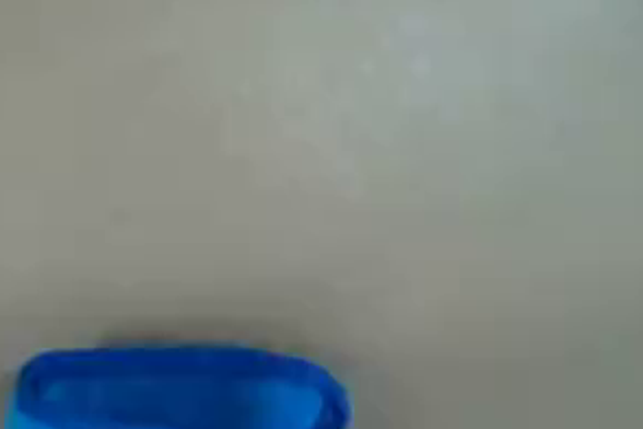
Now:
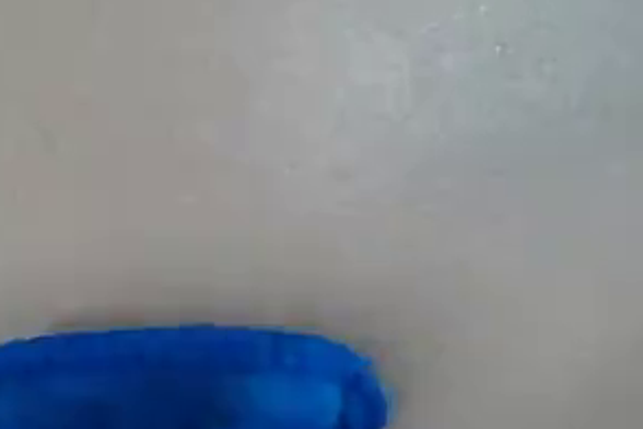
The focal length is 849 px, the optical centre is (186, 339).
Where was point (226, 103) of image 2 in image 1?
[240, 189]
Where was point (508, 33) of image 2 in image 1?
[431, 150]
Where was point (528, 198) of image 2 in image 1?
[441, 260]
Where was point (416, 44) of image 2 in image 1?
[370, 155]
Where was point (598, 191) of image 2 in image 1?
[488, 257]
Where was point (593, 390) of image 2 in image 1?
[482, 391]
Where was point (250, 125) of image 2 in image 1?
[256, 205]
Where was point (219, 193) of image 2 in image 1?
[233, 250]
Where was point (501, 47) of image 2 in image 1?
[427, 159]
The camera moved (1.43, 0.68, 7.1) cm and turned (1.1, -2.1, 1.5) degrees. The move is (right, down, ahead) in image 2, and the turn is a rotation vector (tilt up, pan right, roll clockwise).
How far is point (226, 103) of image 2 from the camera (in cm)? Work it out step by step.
Match in image 1: (240, 189)
Lens distortion: small
Without the rotation = (240, 189) rotated by (-1.1, 2.1, -1.5) degrees = (267, 204)
Disparity in y = 204 - 103 = 101 px
Pixels from centre = 204 - 339 = -135 px
Depth = (focal length * move down - pixels from centre * move ahead) / disparity = (849 * 0.68 - (-135) * 7.1) / 101 = (577.32 - (-958.5)) / 101 = 1535.82 / 101 = 15.2 cm
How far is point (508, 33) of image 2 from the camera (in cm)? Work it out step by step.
Match in image 1: (431, 150)
Lens distortion: small
Without the rotation = (431, 150) rotated by (-1.1, 2.1, -1.5) degrees = (459, 158)
Disparity in y = 158 - 33 = 125 px
Pixels from centre = 158 - 339 = -181 px
Depth = (focal length * move down - pixels from centre * move ahead) / disparity = (849 * 0.68 - (-181) * 7.1) / 125 = (577.32 - (-1285.1)) / 125 = 1862.42 / 125 = 14.9 cm
